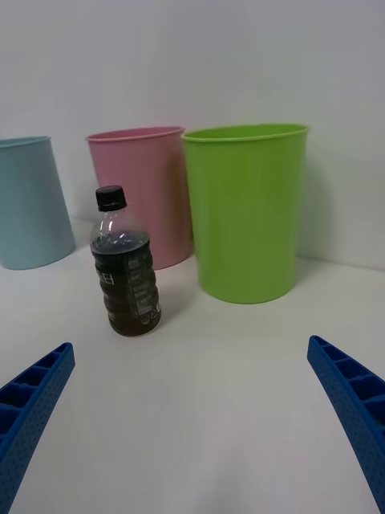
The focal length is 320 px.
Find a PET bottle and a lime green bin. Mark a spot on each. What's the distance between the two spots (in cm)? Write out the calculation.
PET bottle: pixel (127, 267), depth ≈ 35.3 cm
Lime green bin: pixel (246, 213), depth ≈ 37.9 cm
Offset in the image plane ≈ 15.2 cm
Depth offset = 37.9 − 35.3 = 2.6 cm
Total distance = √(offset in the image plane² + depth offset²) = √(15.2² + 2.6²) = 15.4 cm
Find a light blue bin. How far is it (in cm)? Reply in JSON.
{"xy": [29, 200], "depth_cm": 55.0}
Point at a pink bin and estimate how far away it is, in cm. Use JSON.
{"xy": [146, 193], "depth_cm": 49.2}
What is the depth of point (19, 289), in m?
0.529
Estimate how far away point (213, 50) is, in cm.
48.0
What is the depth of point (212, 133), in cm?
47.3
